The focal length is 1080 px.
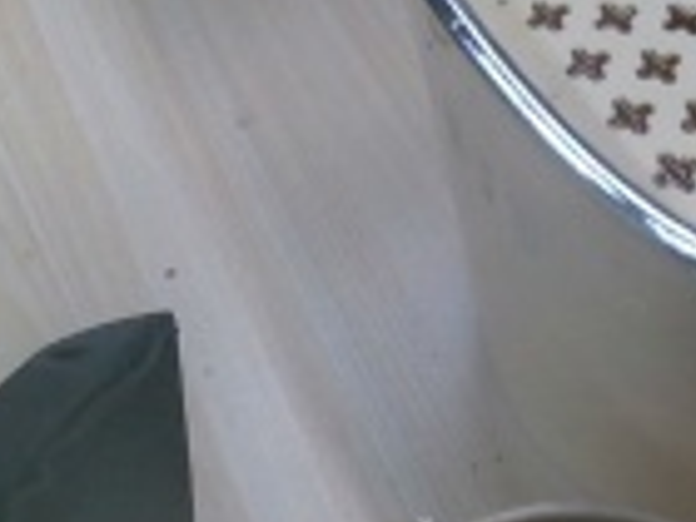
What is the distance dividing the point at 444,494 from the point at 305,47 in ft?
0.48

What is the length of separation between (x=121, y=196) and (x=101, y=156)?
0.054 feet

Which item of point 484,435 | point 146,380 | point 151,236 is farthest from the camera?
point 151,236

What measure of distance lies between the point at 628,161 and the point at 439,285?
0.389ft

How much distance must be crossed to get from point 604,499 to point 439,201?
0.307 feet

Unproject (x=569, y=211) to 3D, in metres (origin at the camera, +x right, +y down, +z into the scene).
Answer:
(0.029, -0.006, 0.138)

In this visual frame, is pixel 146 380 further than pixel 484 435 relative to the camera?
No

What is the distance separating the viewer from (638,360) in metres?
0.16

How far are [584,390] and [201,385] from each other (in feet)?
0.36

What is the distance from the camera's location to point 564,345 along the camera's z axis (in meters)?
0.18

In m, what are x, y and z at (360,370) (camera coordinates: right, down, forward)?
(0.004, 0.027, 0.264)

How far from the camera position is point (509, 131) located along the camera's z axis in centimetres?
14.0

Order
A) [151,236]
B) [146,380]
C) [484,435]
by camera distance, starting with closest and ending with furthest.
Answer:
[146,380] → [484,435] → [151,236]

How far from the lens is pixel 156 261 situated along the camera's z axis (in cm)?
29.2

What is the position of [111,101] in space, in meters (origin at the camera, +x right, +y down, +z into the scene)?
(-0.066, -0.046, 0.326)

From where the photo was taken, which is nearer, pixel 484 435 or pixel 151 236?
pixel 484 435

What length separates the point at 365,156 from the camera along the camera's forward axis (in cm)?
30.0

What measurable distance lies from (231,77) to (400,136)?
5.6 centimetres

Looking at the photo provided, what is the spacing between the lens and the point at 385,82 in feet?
1.03

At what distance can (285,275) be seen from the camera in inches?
11.14

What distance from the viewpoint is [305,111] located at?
313 mm

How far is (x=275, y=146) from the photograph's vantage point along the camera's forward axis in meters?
0.31
